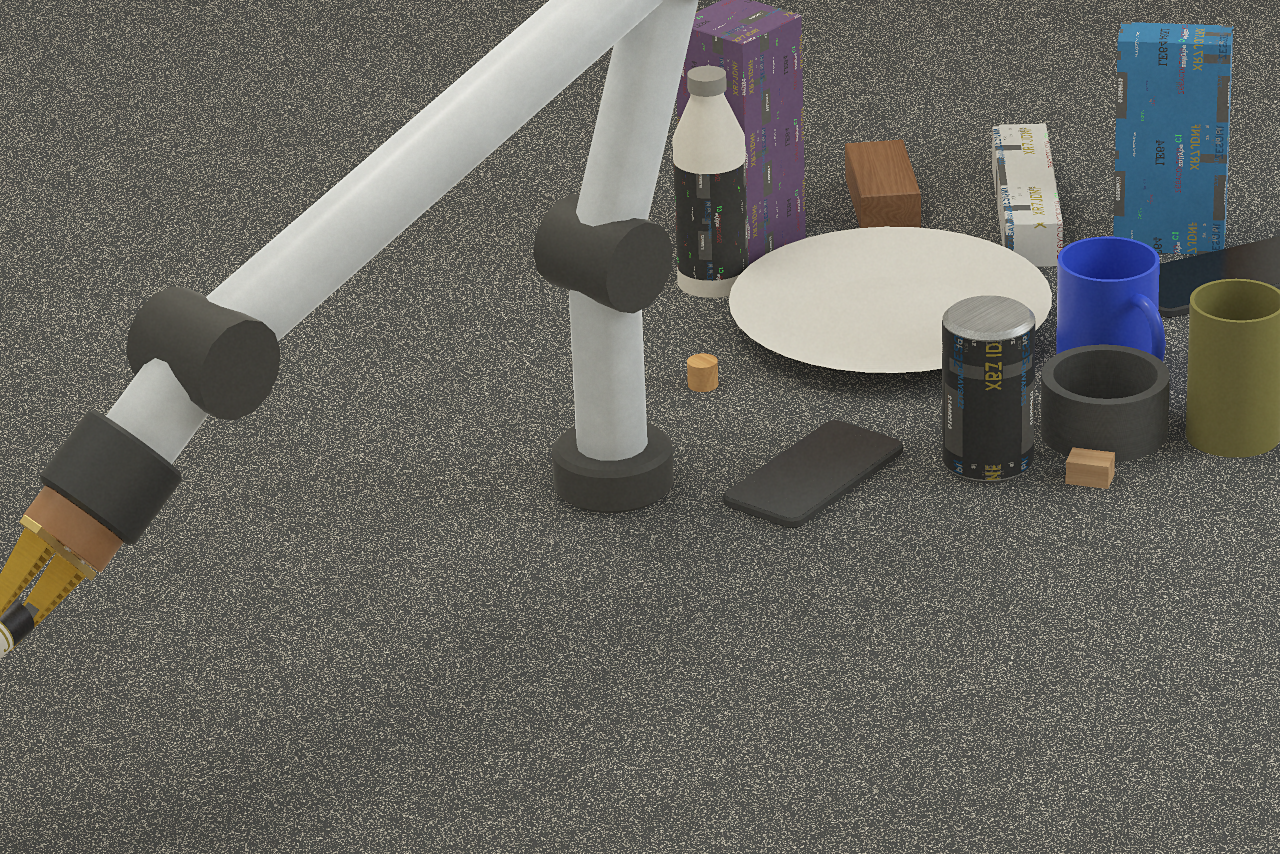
The distance from the camera to the bottle at <709, 189> comes out to 10 ft.
The depth of the plate at <875, 295> is 10 ft.
The block at <1090, 468> sits 9 ft from the camera.
The box at <1173, 135> has a depth from the camera of 10 ft.
